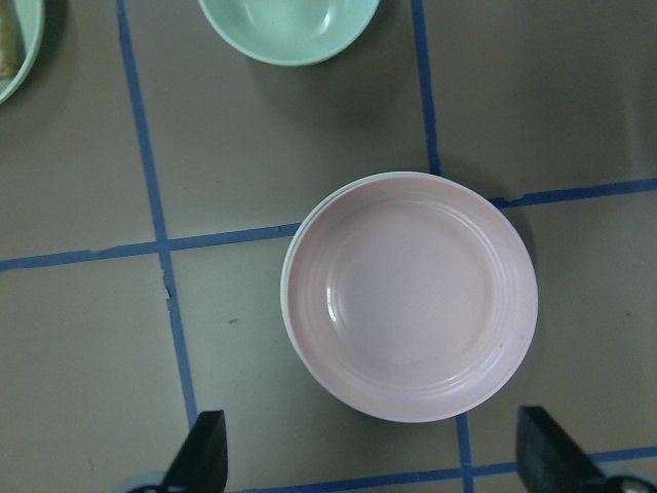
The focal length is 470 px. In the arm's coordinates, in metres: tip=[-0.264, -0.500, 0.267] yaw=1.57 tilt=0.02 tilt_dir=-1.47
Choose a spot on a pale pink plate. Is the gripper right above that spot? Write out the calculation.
Pale pink plate: pixel (409, 298)
Spot straight below the gripper: (350, 280)
Error right in the picture: about 0.053 m
Error up in the picture: about -0.017 m
Picture right, in the arm's axes = (cos(yaw), sin(yaw)) = (cos(1.57), sin(1.57)) = (0.001, 1.000)
Picture up, in the arm's axes = (-sin(yaw), cos(yaw)) = (-1.000, 0.001)
Move = error right * picture right + error up * picture up = 0.053 * (0.001, 1.000) + (-0.017) * (-1.000, 0.001) = (0.017, 0.053) m
Target = tip + move = (-0.264, -0.500) + (0.017, 0.053) = (-0.247, -0.447) m
Length of the move = sqrt(0.017^2 + 0.053^2) = 0.056 m
Lined up (within 0.02 m)? 0.056 >= 0.02, so no
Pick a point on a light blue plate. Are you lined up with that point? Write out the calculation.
Light blue plate: pixel (274, 31)
Spot straight below the gripper: (350, 280)
Error right in the picture: about -0.064 m
Error up in the picture: about 0.215 m
Picture right, in the arm's axes = (cos(yaw), sin(yaw)) = (cos(1.57), sin(1.57)) = (0.001, 1.000)
Picture up, in the arm's axes = (-sin(yaw), cos(yaw)) = (-1.000, 0.001)
Move = error right * picture right + error up * picture up = -0.064 * (0.001, 1.000) + 0.215 * (-1.000, 0.001) = (-0.215, -0.064) m
Target = tip + move = (-0.264, -0.500) + (-0.215, -0.064) = (-0.479, -0.564) m
Length of the move = sqrt((-0.215)^2 + (-0.064)^2) = 0.224 m
Lined up (within 0.02 m)? 0.224 >= 0.02, so no
